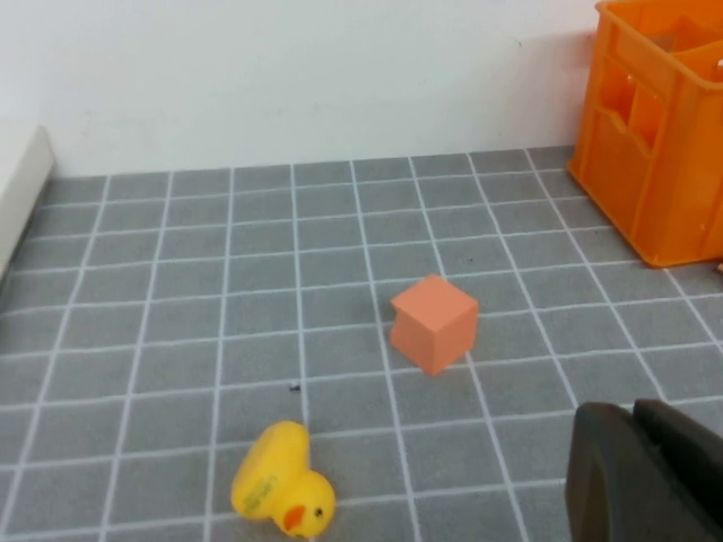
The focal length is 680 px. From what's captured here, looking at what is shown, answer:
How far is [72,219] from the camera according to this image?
1.722 feet

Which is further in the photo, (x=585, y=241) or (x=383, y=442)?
(x=585, y=241)

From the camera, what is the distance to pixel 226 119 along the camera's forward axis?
548 mm

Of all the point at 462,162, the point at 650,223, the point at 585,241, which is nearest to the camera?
the point at 650,223

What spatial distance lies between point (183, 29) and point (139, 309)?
20.8 centimetres

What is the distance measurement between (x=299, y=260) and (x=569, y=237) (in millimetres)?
193

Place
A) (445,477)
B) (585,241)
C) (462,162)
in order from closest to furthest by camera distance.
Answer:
(445,477) → (585,241) → (462,162)

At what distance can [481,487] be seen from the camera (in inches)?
13.38

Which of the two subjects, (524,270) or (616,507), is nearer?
(616,507)

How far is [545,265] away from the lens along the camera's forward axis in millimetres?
467

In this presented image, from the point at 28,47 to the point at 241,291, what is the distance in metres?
0.240

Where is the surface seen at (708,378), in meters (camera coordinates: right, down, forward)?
(0.197, 0.056, 0.387)

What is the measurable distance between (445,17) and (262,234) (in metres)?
0.210

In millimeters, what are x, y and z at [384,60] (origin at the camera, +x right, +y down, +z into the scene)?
(21, -169, 527)

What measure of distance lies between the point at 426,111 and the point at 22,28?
0.305 m

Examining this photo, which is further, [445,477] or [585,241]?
[585,241]

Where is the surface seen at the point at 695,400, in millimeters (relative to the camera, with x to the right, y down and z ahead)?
(185, 66, 376)

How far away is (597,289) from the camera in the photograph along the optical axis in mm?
447

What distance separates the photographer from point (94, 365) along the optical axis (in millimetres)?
410

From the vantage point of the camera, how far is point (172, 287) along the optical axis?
1.518ft

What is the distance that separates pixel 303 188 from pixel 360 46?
0.117 metres

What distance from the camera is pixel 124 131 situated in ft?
1.797

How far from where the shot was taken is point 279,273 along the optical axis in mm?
470
